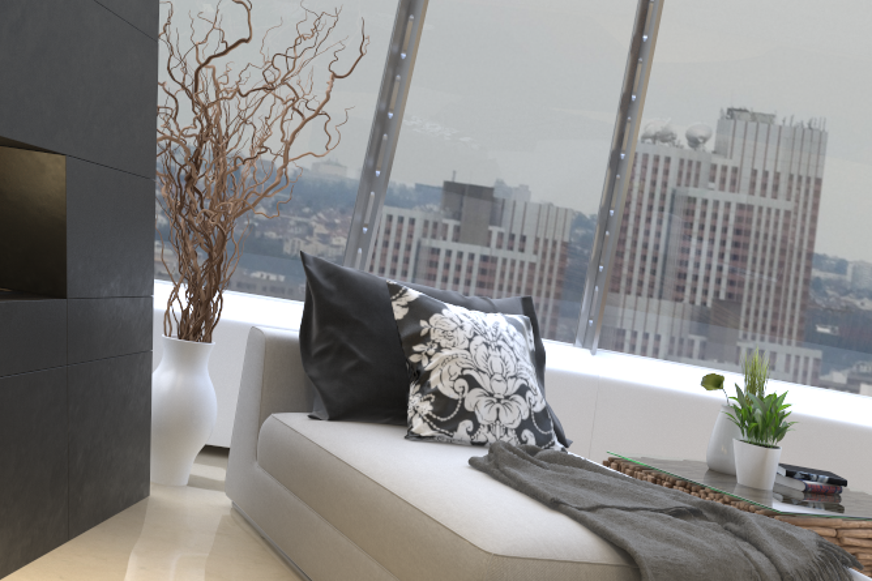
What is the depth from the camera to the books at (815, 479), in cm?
433.4
